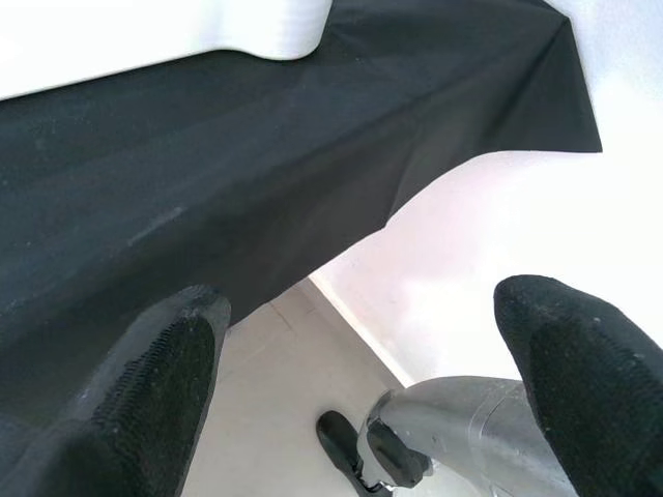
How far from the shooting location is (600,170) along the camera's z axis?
401 millimetres

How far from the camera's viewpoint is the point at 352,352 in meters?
0.892

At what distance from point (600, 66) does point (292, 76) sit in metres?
0.275

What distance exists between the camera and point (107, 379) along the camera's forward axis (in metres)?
0.065

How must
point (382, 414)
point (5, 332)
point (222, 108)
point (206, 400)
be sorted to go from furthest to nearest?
point (382, 414)
point (222, 108)
point (5, 332)
point (206, 400)

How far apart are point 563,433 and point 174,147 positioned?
0.607 ft

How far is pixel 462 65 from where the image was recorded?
29.0cm

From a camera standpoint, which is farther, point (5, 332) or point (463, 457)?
point (463, 457)

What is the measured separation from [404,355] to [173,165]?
2.514 feet

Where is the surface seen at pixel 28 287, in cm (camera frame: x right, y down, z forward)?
(-10.9, 1.4, 14.8)

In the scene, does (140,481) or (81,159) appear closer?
(140,481)

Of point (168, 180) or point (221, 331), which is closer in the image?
point (221, 331)

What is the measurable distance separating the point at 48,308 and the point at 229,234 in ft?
0.259

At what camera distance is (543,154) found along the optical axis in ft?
1.427

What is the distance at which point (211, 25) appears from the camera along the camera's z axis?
0.220 meters

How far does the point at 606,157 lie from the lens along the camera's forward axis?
0.390m

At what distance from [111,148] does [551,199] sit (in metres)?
0.423

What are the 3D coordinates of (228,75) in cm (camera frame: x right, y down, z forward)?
(-6.1, -9.6, 23.5)

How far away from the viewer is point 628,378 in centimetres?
6.5

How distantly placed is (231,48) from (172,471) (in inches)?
9.02

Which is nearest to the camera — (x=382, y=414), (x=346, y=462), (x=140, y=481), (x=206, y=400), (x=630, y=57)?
(x=140, y=481)

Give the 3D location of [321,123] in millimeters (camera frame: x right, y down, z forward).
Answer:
(-9, -68, 230)

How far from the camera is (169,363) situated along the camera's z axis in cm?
7.3
